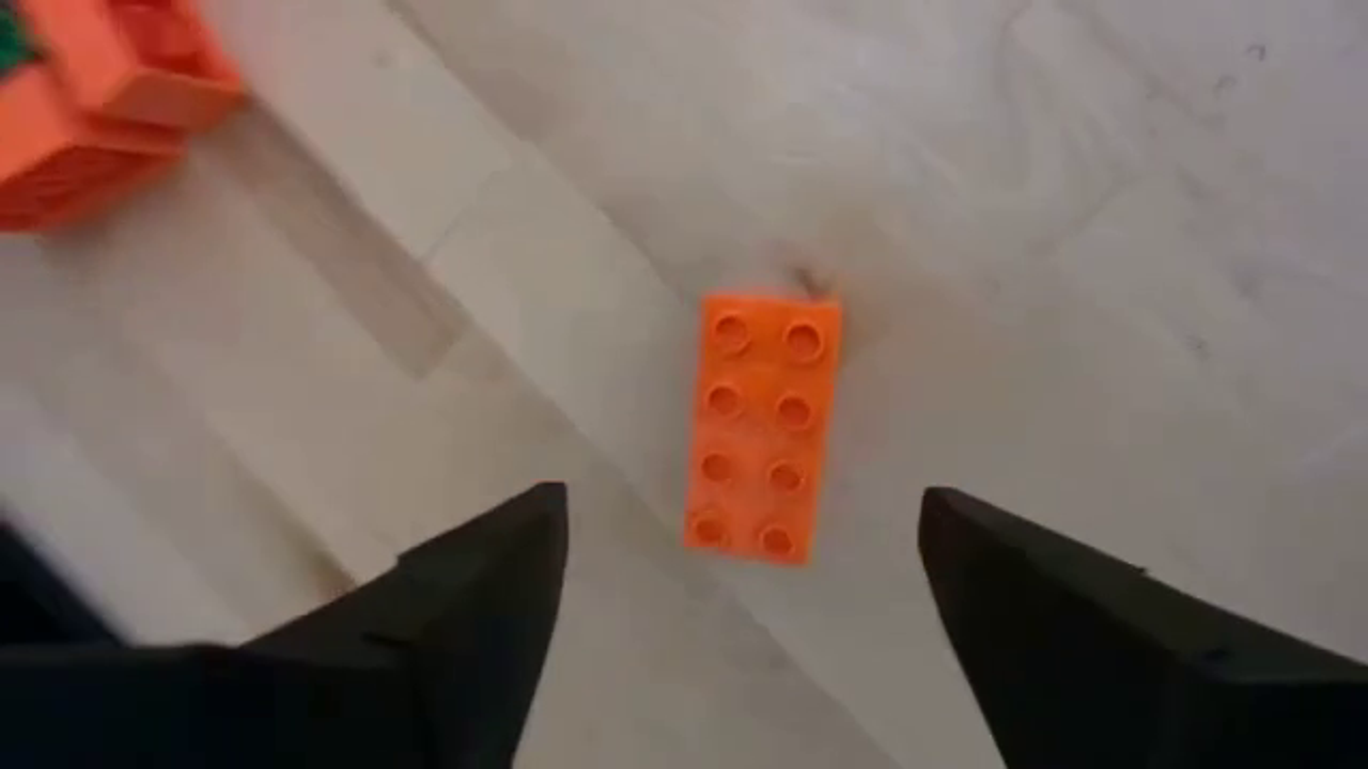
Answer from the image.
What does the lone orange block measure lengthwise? Approx. 0.060 m
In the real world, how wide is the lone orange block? Approx. 0.029 m
